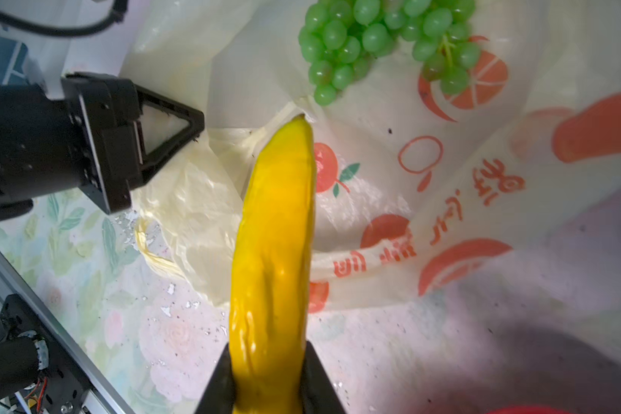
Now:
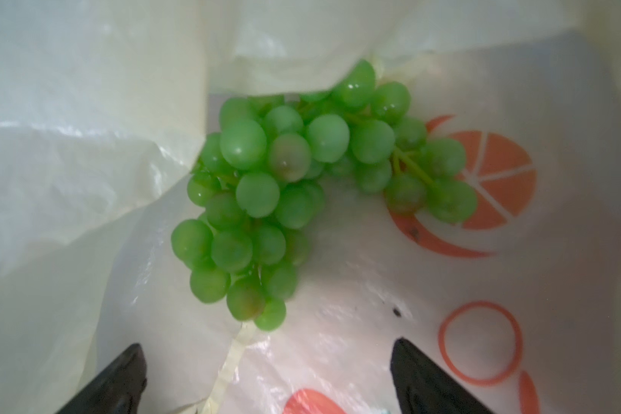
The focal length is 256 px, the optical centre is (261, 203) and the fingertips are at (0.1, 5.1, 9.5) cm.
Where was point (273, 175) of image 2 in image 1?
[380, 0]
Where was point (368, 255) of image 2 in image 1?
[392, 96]
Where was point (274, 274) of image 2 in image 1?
[342, 68]
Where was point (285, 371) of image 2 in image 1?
[315, 131]
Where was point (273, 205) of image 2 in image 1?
[369, 20]
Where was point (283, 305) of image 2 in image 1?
[336, 90]
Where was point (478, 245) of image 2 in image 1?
[451, 114]
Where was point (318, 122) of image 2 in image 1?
out of view
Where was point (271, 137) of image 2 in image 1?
out of view
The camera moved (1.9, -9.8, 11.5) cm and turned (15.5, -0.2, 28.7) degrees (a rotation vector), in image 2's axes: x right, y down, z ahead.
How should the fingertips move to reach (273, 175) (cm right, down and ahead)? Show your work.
Match in image 1: (380, 0)
Lens distortion: small, but non-square pixels can throw off triangulation
Estimated depth ≈ 10.3 cm
Right of the camera = (x − centre x) × depth / focal length = (273 − 261) × 10.3 / 256 = 0.5 cm
Down from the camera = (y − centre y) × depth / focal length = (175 − 203) × 10.3 / 256 = -1.1 cm
Offset = (right, down, depth) − fingertips = (0.5, -1.1, 10.3) − (0.1, 5.1, 9.5) = (0.4, -6.2, 0.8) cm
Between the fingers? no
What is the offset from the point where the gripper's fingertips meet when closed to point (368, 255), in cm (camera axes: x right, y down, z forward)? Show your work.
Match in image 1: (392, 96)
Lens distortion: small, but non-square pixels can throw off triangulation
Estimated depth ≈ 13.5 cm
Right of the camera ≈ 5.7 cm
Down from the camera ≈ 2.5 cm
Offset = (right, down, depth) − fingertips = (5.7, 2.5, 13.5) − (0.1, 5.1, 9.5) = (5.6, -2.6, 4.0) cm
Between the fingers? no
